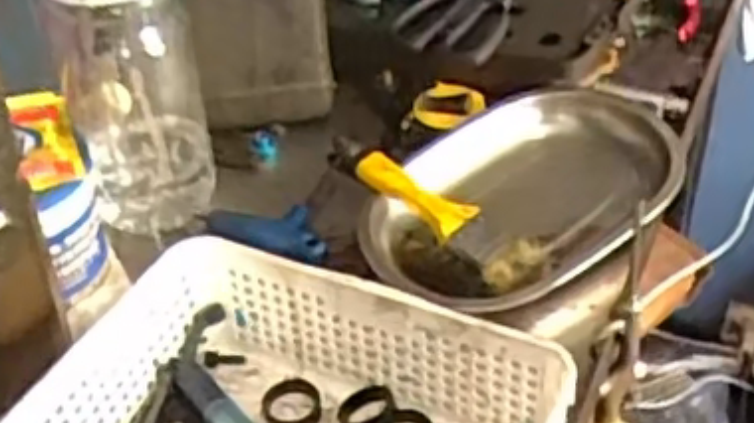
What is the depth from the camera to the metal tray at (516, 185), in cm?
76.7
